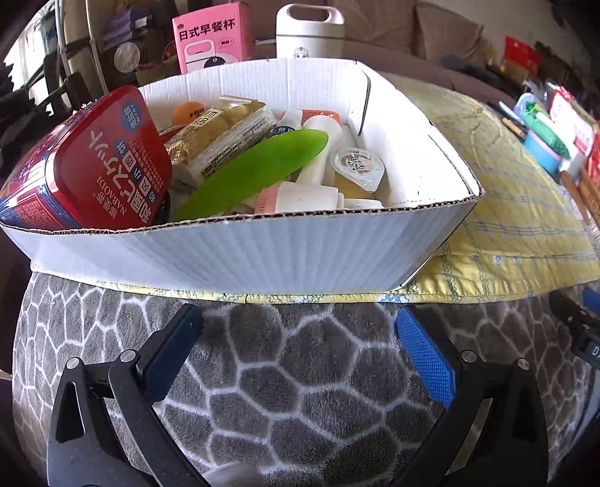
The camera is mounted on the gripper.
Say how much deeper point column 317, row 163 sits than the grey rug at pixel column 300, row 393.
4.3 cm
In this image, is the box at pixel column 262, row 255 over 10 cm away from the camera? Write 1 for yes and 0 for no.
0
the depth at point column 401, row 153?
11.0 cm
